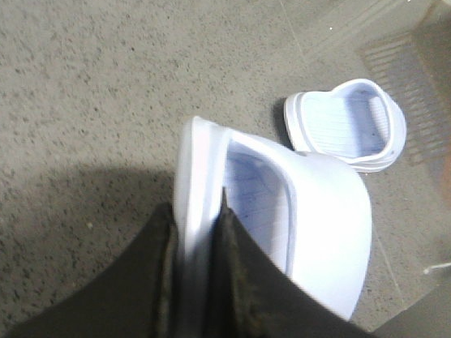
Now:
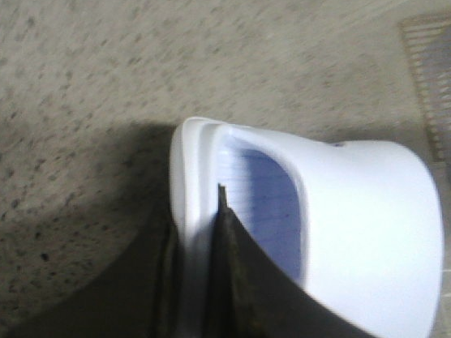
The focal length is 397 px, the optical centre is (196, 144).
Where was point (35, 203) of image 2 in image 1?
[113, 203]
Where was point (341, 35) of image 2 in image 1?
[285, 80]
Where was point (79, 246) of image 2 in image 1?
[138, 224]
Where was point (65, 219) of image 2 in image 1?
[128, 210]
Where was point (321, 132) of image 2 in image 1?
hidden
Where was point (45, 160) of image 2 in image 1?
[114, 180]
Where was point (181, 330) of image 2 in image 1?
moved
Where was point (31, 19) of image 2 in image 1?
[95, 108]
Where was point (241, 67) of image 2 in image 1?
[215, 114]
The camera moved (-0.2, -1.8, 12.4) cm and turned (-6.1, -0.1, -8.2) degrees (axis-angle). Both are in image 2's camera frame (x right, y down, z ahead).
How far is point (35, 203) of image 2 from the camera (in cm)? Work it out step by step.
Match in image 1: (113, 203)
Lens distortion: small
Corrected for the turn = (113, 203) rotated by (6.1, 0.1, 8.2) degrees = (110, 148)
Shift in x = 110 - 35 = 75 px
Pixels from centre = 110 - 196 = -86 px
Depth = (focal length * move right - pixels from centre * move ahead) / shift = (397 * (-0.2) - (-86) * 12.4) / 75 = (-79.4 - (-1066.4)) / 75 = 987 / 75 = 13.2 cm
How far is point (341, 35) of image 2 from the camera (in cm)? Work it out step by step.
Match in image 1: (285, 80)
Lens distortion: small
Corrected for the turn = (285, 80) rotated by (6.1, 0.1, 8.2) degrees = (299, 50)
Shift in x = 299 - 341 = -42 px
Pixels from centre = 299 - 196 = 103 px
Depth = (focal length * move right - pixels from centre * move ahead) / shift = (397 * (-0.2) - 103 * 12.4) / (-42) = (-79.4 - 1277.2) / (-42) = -1356.6 / (-42) = 32.3 cm
